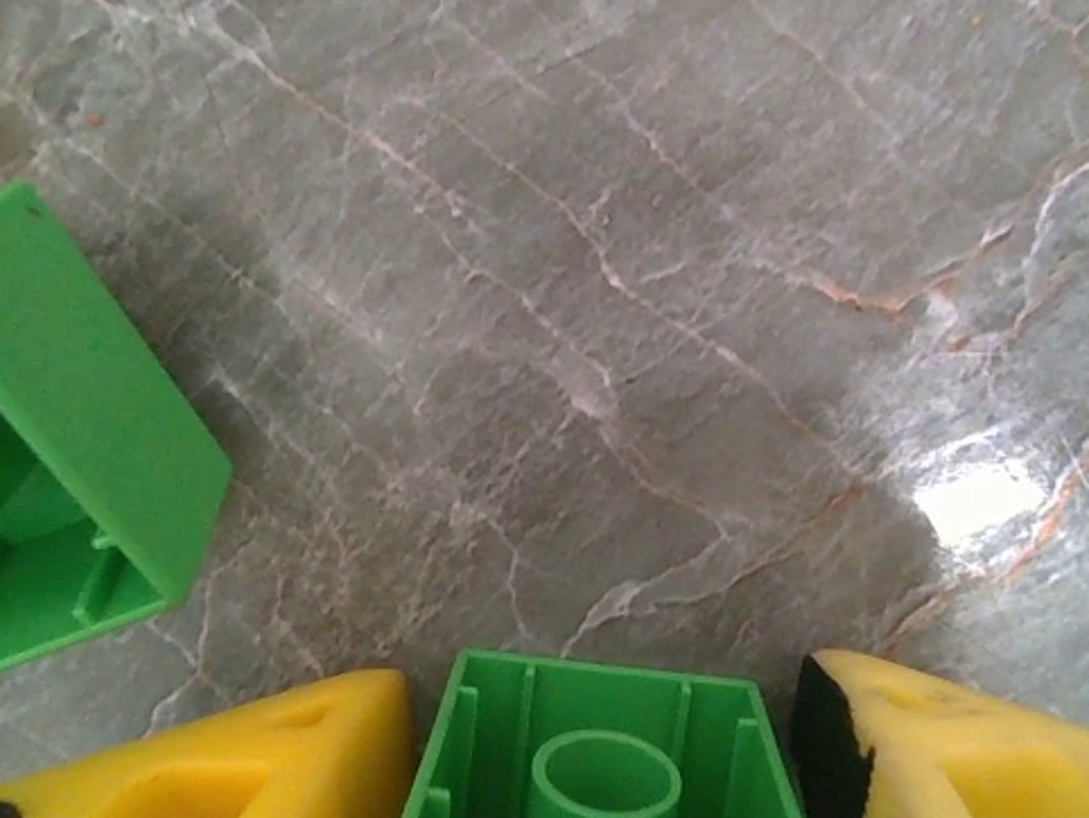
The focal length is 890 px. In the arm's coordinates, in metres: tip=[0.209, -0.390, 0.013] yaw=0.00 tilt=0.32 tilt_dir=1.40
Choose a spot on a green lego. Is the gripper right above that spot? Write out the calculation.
Green lego: at (590, 787)
Going straight down, the gripper lands at: (612, 699)
Error right in the image ~ -0.003 m
Error up in the image ~ -0.001 m
Image right, in the arm's axes = (cos(yaw), sin(yaw)) = (cos(0.00), sin(0.00)) = (1.000, 0.000)
Image up, in the arm's axes = (-sin(yaw), cos(yaw)) = (0.000, 1.000)
Move = error right * image right + error up * image up = -0.003 * (1.000, 0.000) + (-0.001) * (0.000, 1.000) = (-0.003, -0.001) m
New position = tip + move = (0.209, -0.390) + (-0.003, -0.001) = (0.206, -0.391) m
Length of the move = sqrt((-0.003)**2 + (-0.001)**2) = 0.003 m
Lined up (within 0.02 m)? 0.003 < 0.02, so yes
